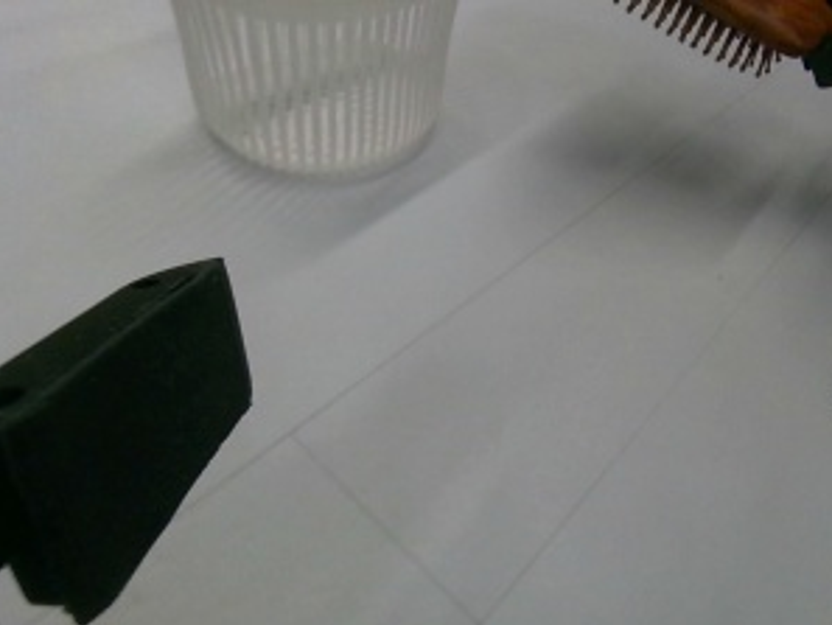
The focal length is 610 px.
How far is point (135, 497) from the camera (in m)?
0.067
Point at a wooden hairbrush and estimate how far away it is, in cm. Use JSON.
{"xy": [760, 32], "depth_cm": 28.2}
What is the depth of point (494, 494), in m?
0.220
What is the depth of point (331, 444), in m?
0.217
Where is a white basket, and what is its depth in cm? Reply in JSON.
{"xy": [315, 71], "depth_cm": 24.8}
